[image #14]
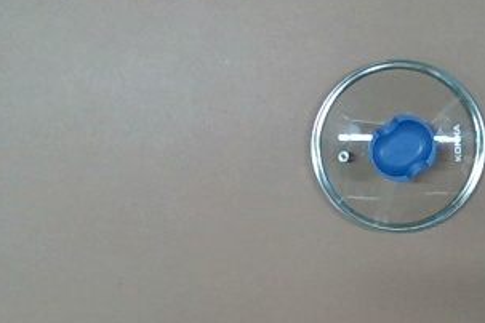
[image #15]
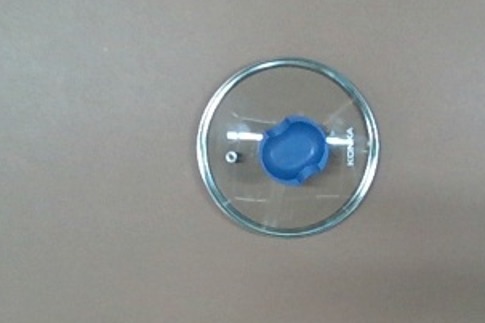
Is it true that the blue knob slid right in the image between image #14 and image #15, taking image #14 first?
No
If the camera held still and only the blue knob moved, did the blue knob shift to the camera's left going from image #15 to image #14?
No
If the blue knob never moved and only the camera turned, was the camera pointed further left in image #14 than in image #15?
Yes
